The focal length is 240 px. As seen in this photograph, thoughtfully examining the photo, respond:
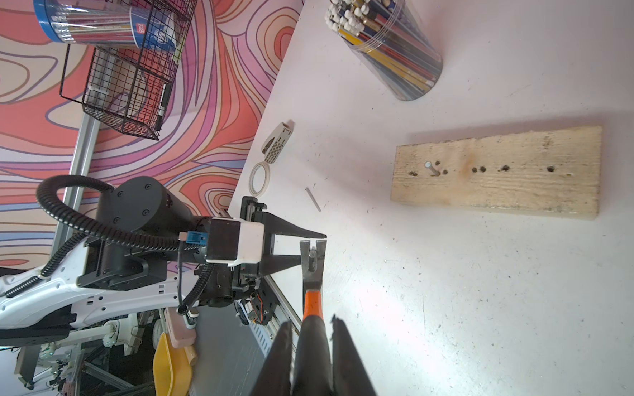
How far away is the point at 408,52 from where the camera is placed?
0.33m

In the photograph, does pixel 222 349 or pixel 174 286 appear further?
pixel 222 349

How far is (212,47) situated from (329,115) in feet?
1.19

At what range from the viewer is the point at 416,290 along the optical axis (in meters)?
0.35

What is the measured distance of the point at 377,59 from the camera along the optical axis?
0.32 m

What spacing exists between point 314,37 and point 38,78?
576 millimetres

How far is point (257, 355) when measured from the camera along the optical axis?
0.56m

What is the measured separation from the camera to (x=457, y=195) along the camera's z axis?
11.75 inches

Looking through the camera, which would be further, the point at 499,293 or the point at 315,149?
the point at 315,149

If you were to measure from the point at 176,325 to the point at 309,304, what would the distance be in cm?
86.6

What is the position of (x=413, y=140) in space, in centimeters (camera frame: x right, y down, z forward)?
(15.5, -8.6, 39.0)

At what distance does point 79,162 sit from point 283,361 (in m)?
0.70

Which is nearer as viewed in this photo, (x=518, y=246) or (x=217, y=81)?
(x=518, y=246)

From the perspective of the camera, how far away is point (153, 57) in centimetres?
47.5

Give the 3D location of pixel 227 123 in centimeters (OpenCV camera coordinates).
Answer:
(-26.6, -20.6, 71.1)

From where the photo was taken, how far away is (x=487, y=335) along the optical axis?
0.29m

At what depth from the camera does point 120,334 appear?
1.09 metres

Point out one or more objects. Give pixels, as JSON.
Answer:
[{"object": "tape ring", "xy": [259, 178]}]
